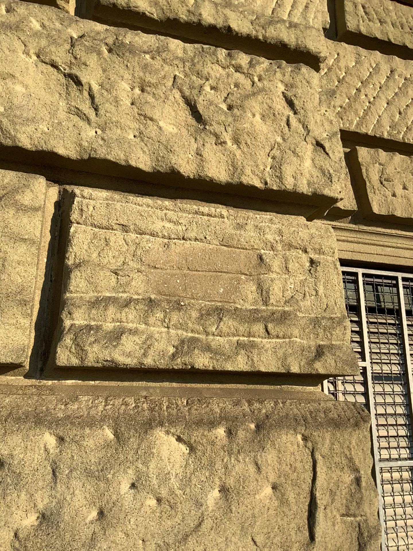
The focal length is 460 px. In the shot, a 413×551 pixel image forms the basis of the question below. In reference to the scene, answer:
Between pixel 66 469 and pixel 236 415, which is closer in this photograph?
pixel 66 469

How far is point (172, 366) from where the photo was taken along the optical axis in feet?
3.47

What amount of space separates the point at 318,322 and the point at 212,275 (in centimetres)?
31

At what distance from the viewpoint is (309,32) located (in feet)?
5.05

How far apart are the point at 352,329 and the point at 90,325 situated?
129 cm

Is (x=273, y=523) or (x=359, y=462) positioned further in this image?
(x=359, y=462)

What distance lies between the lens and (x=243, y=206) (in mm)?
1344

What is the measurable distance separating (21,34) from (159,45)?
1.23 feet

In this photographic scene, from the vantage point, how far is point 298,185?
132 centimetres

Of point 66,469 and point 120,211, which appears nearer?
point 66,469

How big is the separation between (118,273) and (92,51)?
62 centimetres

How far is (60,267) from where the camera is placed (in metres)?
1.12

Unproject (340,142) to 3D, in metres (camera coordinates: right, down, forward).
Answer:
(0.47, -0.45, 1.61)

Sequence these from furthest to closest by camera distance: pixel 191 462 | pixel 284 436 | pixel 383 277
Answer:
pixel 383 277
pixel 284 436
pixel 191 462

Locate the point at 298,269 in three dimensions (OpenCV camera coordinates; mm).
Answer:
(259, -2, 1271)

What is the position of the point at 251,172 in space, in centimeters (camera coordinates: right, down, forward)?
(13, -28, 129)

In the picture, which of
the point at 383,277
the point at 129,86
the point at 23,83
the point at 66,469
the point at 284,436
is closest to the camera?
the point at 66,469

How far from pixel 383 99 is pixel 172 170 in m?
1.29

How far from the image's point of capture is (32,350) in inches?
41.7

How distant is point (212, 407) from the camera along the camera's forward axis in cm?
107

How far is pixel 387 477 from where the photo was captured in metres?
1.75

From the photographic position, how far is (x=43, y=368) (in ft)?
3.45

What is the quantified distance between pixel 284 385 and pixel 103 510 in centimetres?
56
